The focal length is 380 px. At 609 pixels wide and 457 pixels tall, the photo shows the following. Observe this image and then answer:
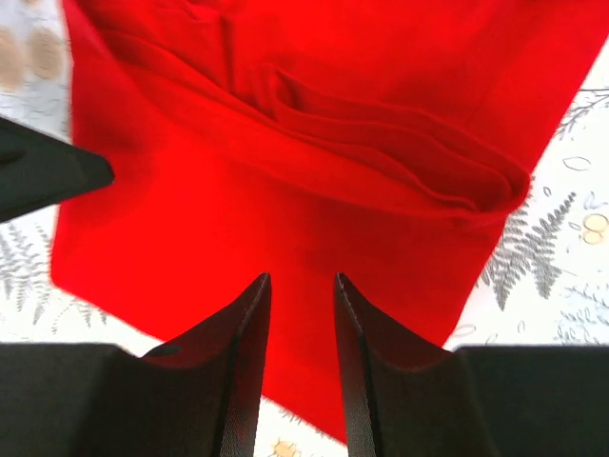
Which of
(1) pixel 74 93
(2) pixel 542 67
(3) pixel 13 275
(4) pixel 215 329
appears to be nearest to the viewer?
(4) pixel 215 329

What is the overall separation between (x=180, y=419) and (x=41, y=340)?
341 millimetres

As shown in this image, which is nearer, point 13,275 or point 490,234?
point 490,234

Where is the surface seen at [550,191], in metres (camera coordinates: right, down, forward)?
(0.106, -0.018, 0.160)

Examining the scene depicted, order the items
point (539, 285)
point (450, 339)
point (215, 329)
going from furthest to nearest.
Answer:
point (450, 339), point (539, 285), point (215, 329)

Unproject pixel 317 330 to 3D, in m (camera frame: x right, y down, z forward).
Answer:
(0.007, 0.055, 0.210)

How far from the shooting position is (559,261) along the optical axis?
0.17m

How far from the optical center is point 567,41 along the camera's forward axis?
0.468 ft

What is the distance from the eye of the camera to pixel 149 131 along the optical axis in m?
0.21

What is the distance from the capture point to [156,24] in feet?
0.62

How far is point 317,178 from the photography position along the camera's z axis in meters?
0.17

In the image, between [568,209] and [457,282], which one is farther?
[457,282]

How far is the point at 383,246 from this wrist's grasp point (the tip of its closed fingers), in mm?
56

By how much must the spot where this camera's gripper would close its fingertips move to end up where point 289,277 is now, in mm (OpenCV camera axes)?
(-7, 6, 59)

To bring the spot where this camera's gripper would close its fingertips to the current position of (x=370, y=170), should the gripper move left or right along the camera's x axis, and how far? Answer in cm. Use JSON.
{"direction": "right", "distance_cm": 3.0}

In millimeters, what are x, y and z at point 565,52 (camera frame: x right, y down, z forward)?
(101, -70, 144)

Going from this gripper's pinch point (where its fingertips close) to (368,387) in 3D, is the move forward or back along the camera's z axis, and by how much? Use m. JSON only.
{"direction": "back", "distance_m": 0.088}

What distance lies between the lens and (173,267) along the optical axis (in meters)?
0.23

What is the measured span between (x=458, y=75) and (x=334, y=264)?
0.343 feet

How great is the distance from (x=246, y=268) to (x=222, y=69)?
0.11 m

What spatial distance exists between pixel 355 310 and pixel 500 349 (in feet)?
0.23

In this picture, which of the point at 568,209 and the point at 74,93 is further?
the point at 74,93

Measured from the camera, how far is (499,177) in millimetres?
148

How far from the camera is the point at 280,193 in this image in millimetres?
195

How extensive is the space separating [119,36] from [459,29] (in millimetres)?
168

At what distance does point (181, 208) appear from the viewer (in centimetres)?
21.9

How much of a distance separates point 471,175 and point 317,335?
0.12m
